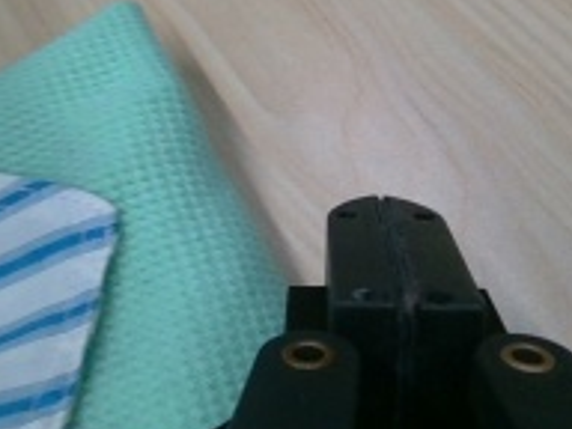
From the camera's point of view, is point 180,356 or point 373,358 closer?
point 373,358

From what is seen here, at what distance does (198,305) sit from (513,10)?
0.12 meters

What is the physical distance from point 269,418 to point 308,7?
5.66 inches

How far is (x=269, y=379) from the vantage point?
0.07 m

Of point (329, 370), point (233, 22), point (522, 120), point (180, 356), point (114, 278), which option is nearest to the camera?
point (329, 370)

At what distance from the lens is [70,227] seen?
0.14 m

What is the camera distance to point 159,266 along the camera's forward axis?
129 millimetres

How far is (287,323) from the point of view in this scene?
8.3 centimetres

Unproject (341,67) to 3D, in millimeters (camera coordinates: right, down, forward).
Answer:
(15, -39, 170)

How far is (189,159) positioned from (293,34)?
5.7cm

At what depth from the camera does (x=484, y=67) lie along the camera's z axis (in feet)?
0.54

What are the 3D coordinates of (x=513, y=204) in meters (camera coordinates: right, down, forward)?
(0.052, -0.002, 0.145)

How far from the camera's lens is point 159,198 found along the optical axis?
0.14m

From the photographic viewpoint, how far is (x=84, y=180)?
0.14 meters

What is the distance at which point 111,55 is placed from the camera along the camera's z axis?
0.16m

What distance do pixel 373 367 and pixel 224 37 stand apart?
128mm

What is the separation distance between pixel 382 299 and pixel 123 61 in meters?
0.11

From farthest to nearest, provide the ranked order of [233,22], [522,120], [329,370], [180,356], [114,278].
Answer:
[233,22], [522,120], [114,278], [180,356], [329,370]

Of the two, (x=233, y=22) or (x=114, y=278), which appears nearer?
(x=114, y=278)

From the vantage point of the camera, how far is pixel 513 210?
145 millimetres

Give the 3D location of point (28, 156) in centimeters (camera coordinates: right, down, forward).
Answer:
(-5.9, -1.3, 15.1)

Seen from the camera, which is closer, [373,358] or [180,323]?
[373,358]
